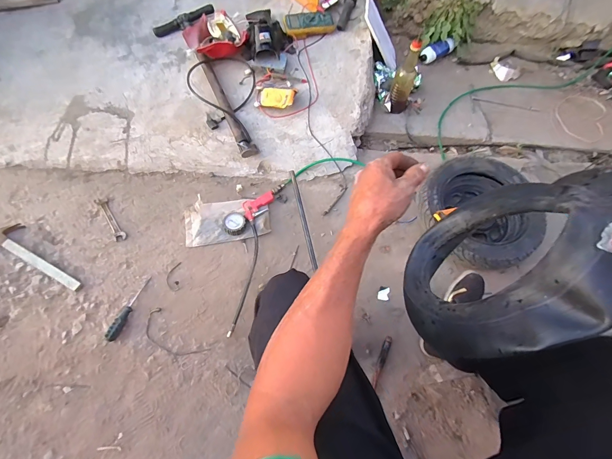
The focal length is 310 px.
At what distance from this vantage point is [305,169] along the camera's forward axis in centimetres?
110.5

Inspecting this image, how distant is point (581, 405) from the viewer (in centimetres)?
47.6

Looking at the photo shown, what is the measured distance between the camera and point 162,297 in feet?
2.924

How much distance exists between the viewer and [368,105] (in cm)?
118.7

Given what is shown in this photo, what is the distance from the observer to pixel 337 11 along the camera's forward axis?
4.042ft

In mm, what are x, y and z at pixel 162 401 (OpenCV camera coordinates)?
(-359, 428, 777)

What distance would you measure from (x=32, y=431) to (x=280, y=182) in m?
0.919

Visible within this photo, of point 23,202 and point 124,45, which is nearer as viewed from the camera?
point 23,202

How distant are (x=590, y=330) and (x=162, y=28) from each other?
1.499 m

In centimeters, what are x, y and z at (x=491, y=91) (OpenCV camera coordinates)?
(79.1, -59.3, 135.2)

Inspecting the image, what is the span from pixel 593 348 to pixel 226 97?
117.8cm

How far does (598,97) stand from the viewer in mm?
1411

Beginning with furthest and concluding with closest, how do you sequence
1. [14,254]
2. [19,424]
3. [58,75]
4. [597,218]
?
[58,75], [14,254], [19,424], [597,218]

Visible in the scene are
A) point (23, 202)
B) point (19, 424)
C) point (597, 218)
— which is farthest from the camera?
point (23, 202)

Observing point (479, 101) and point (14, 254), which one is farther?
point (479, 101)

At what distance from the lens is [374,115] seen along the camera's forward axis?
1.287 meters

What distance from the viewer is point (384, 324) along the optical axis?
0.900m

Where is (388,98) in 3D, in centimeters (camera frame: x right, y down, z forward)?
(32.3, -51.7, 123.2)

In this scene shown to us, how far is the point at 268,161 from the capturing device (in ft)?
3.615

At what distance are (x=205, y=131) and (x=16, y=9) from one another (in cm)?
102.9

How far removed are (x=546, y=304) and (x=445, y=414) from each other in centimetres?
59.8

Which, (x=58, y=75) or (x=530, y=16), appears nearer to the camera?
(x=58, y=75)

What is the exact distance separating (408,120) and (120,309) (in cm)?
120.2
